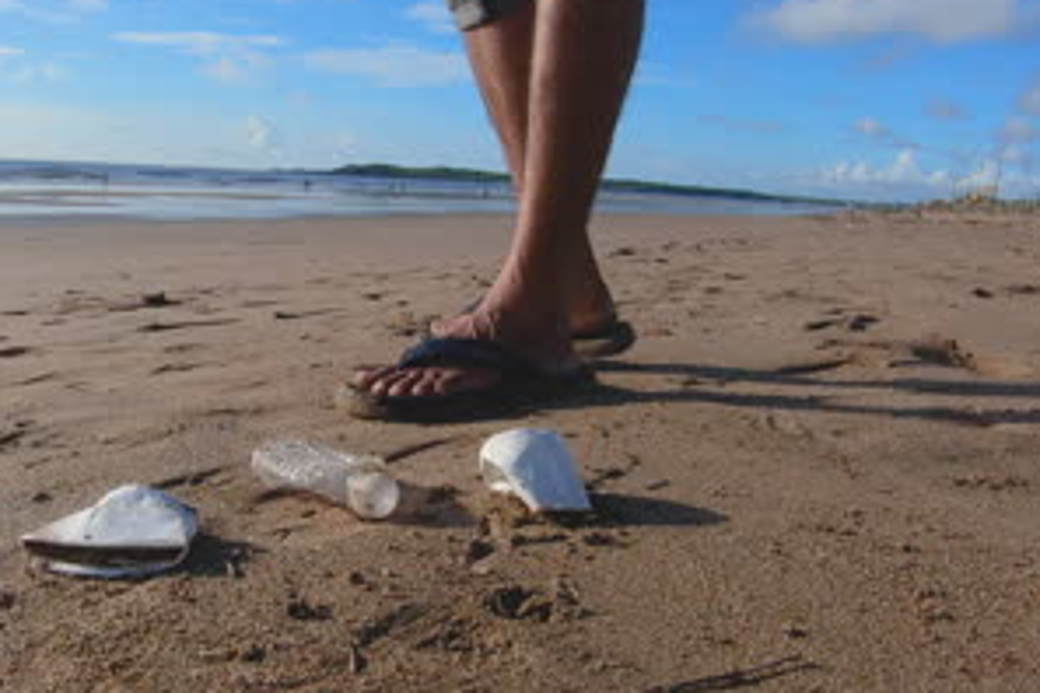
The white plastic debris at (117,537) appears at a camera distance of 0.98 metres.
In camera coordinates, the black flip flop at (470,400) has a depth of 1.34 metres.
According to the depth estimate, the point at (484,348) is 1.37 metres from the camera.
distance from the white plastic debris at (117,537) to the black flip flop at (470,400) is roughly 0.47 metres
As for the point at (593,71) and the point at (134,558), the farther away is the point at (593,71).
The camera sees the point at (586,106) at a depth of 1.32 metres.
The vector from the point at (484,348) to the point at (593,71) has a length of 0.29 metres.
